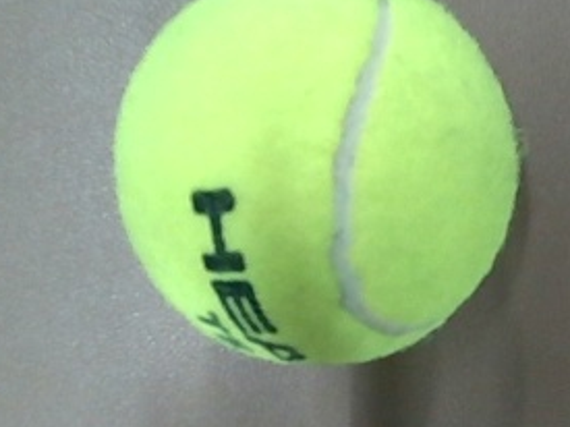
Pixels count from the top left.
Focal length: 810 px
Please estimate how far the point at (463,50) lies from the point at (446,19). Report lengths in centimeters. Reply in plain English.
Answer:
The real-world distance between the point at (463,50) and the point at (446,19) is approximately 0.6 cm.
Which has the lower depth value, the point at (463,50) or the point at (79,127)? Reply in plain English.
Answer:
Between the point at (463,50) and the point at (79,127), the one that comes first in depth is the point at (463,50).
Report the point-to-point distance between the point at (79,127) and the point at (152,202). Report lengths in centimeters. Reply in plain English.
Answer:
The point at (79,127) and the point at (152,202) are 5.8 cm apart.
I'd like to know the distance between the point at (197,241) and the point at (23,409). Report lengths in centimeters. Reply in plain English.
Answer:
The point at (197,241) and the point at (23,409) are 8.0 cm apart.
